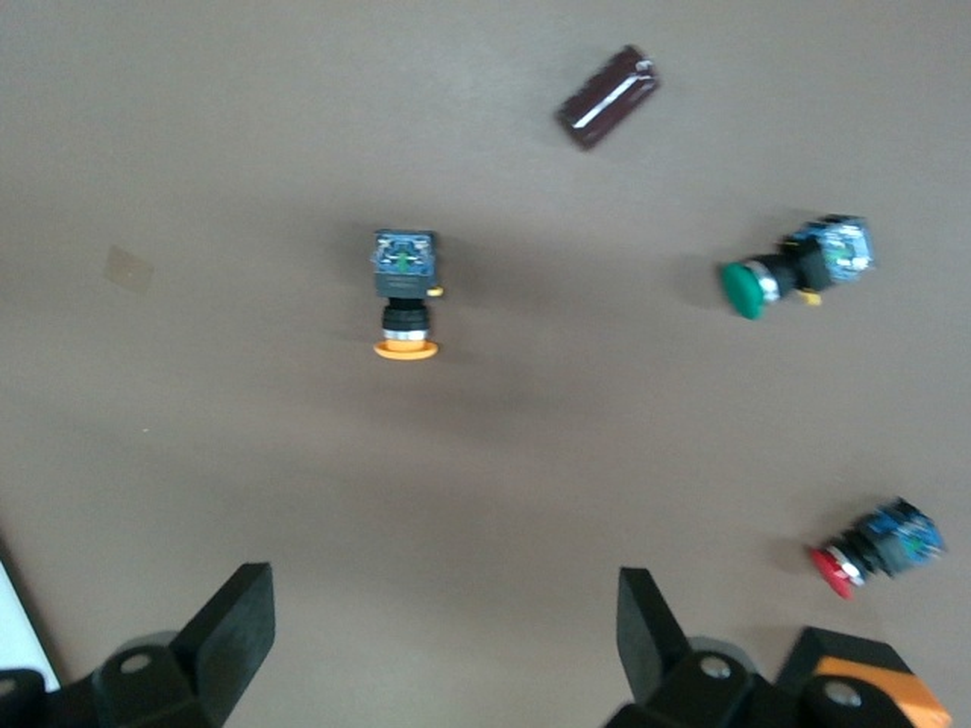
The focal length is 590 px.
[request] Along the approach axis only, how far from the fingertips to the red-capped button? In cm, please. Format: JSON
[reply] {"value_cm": 23.7}
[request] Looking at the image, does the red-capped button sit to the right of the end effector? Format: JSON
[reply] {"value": true}
